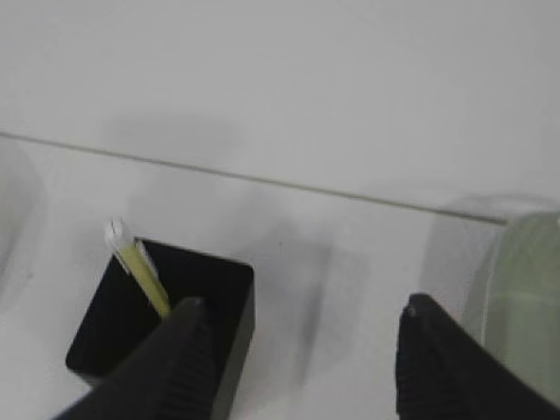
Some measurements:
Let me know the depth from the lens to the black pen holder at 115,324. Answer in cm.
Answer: About 32 centimetres.
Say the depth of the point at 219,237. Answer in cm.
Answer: About 43 centimetres.
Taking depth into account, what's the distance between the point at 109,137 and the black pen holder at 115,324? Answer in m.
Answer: About 0.20 metres.
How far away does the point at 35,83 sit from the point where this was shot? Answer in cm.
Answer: About 50 centimetres.
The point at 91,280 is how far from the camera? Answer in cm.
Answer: About 42 centimetres.
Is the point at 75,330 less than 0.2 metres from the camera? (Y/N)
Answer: N.
